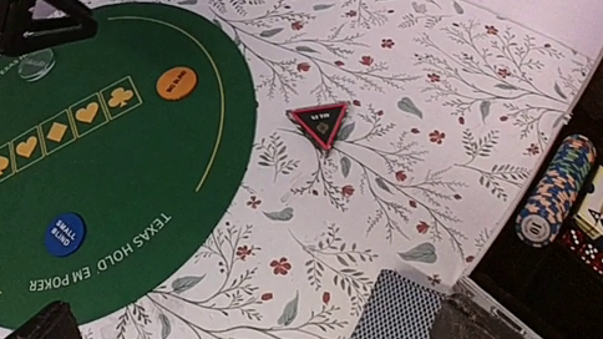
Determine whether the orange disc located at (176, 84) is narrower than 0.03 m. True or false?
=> False
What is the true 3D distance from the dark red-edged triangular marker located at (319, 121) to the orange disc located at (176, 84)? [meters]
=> ~0.179 m
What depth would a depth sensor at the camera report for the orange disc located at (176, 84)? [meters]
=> ~0.498 m
